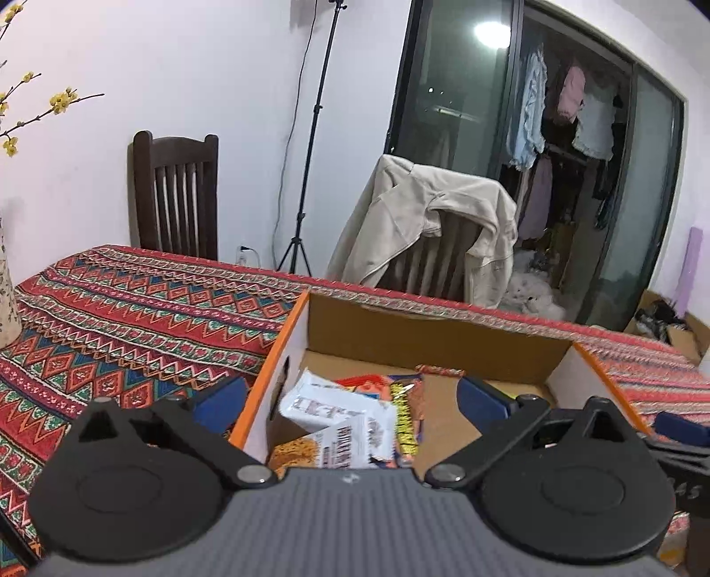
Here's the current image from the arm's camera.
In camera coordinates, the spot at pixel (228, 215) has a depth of 1.159 m.
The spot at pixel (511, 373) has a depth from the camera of 0.354 m.
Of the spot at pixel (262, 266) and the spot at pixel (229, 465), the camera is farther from the spot at pixel (262, 266).
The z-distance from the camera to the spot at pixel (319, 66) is 1.346 m.
